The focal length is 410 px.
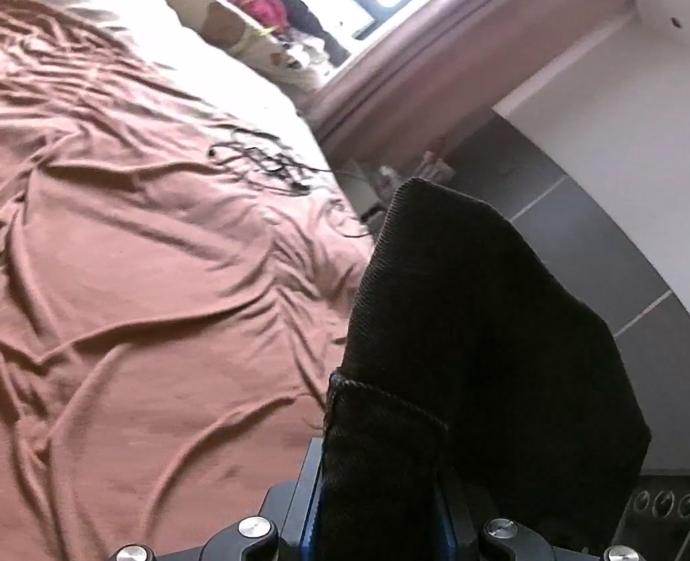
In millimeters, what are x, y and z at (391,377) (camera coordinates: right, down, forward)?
(10, 21, 88)

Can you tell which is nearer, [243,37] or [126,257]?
[126,257]

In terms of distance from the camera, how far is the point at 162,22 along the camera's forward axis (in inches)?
36.59

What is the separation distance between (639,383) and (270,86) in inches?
68.33

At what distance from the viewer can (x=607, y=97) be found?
62.29 inches

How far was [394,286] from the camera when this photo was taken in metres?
0.092

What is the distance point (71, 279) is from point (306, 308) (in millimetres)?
371

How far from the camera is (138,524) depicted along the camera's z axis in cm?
23.1

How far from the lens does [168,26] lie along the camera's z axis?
0.965 m

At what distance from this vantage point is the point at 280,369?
488 mm

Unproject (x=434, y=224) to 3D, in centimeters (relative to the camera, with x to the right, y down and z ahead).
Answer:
(2.1, -1.4, 9.6)

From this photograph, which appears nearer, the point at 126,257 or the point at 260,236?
the point at 126,257

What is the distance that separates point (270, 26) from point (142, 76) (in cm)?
98.9

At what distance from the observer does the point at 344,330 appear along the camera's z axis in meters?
0.680

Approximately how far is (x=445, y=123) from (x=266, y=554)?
2027mm

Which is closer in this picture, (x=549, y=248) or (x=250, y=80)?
(x=250, y=80)

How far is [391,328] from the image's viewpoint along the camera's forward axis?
0.090 metres

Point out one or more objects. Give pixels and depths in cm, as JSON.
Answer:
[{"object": "brown bedspread", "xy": [70, 279], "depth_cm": 34.7}]
